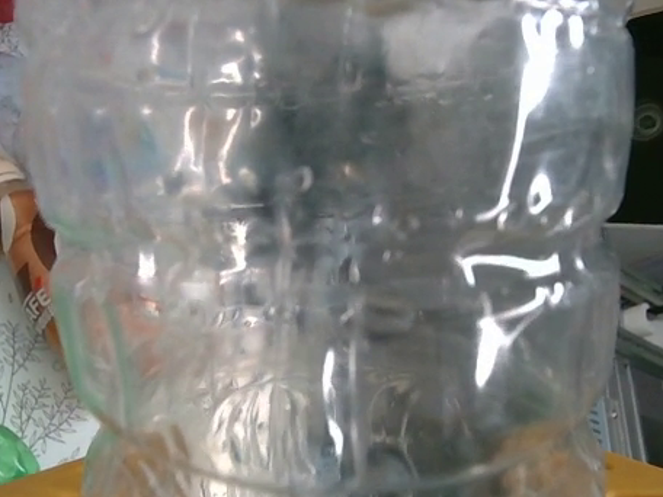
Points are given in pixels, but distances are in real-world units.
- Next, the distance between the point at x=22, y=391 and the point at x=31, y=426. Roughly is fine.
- about 2 centimeters
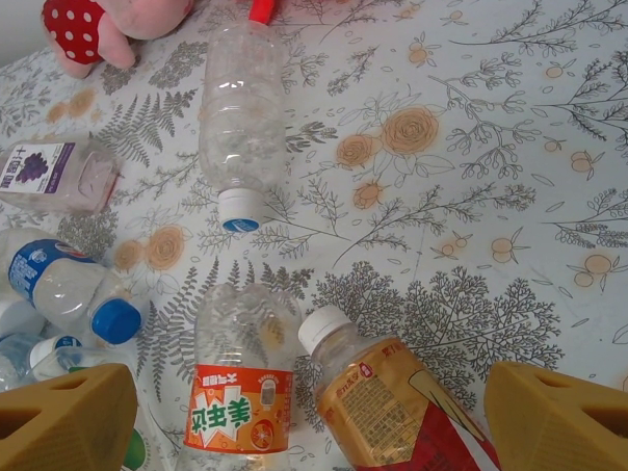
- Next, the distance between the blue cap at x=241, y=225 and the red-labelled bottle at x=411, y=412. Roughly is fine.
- about 16 centimeters
